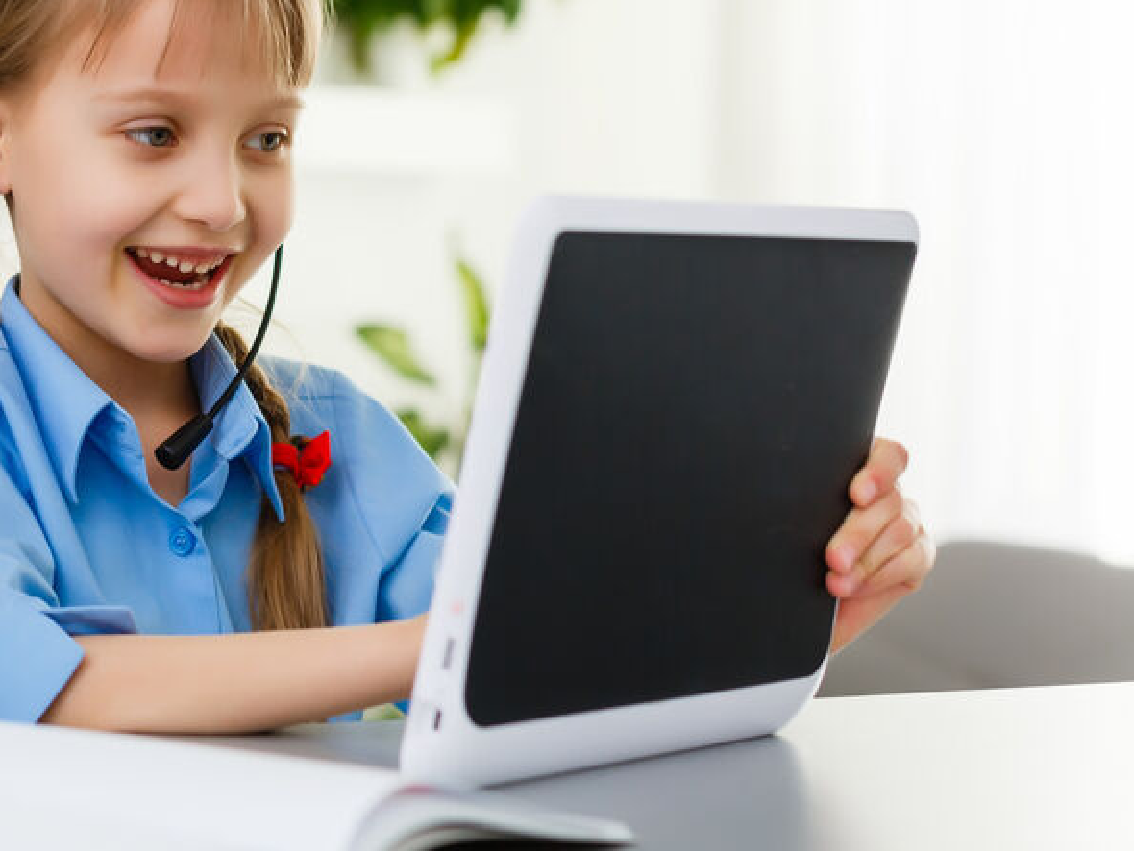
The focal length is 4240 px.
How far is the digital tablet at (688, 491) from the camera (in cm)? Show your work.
Edge pixels: (722, 206), (603, 766)
Actual size ≈ 20.2 cm
Apparent size = √((722 - 603)² + (766 - 206)²) = 573 px
Distance from the camera = focal length × actual size / apparent size = 4240 × 20.2 / 573 = 149.5 cm
